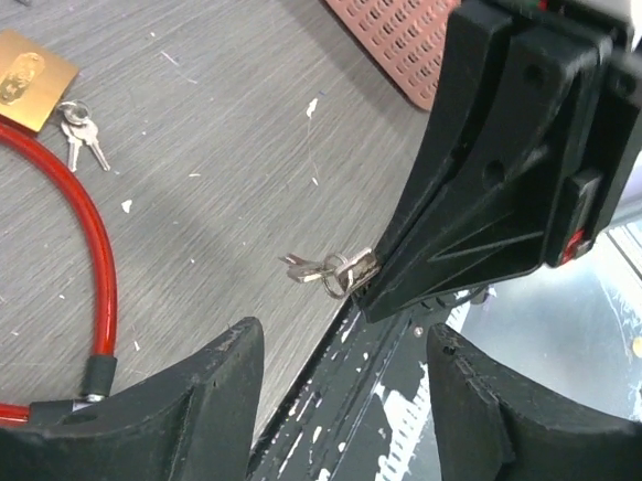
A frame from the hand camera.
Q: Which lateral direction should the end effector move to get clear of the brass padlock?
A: Right.
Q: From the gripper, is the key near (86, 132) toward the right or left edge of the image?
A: Left.
